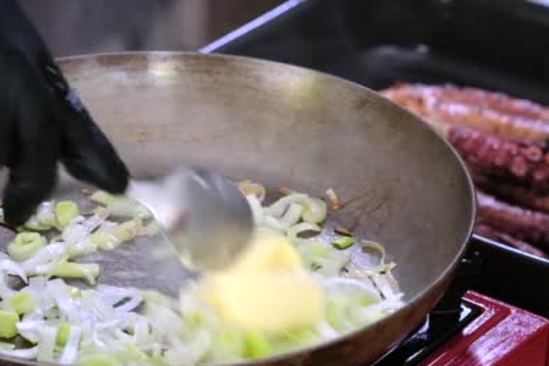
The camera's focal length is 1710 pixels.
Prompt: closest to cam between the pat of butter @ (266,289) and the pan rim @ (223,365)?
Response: The pan rim

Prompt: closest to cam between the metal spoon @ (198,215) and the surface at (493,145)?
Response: The metal spoon @ (198,215)

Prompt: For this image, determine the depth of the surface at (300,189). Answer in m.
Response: 0.945 m

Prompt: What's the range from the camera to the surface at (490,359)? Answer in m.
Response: 0.828 m

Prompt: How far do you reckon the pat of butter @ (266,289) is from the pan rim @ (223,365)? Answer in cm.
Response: 11.9 cm

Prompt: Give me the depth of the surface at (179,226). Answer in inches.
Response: 31.5 in

